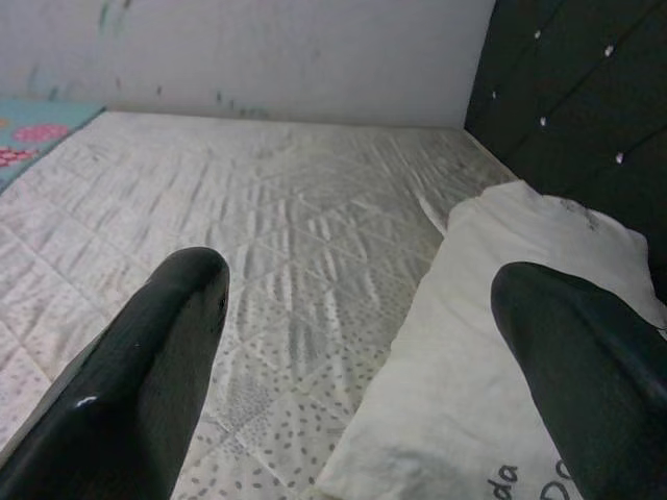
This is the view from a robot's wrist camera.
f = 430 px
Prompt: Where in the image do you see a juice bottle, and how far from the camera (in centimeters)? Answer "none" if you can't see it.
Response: none

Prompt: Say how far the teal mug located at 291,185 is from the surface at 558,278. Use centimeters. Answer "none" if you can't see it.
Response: none

Prompt: Estimate, in the real 3D scene, the distance from the surface at 187,200 to the surface at 216,269. Use centimeters.
Response: 83.4 cm.

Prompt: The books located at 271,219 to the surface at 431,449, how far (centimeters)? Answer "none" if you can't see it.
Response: none

Prompt: Please report the distance between the lens and the pillow located at 490,345. Use centimeters. Answer "none" if you can't see it.
Response: 41.9 cm.

Prompt: Please tell me the depth of the surface at 177,304 as seen from the camera. Use centimeters.
Response: 7.4 cm.

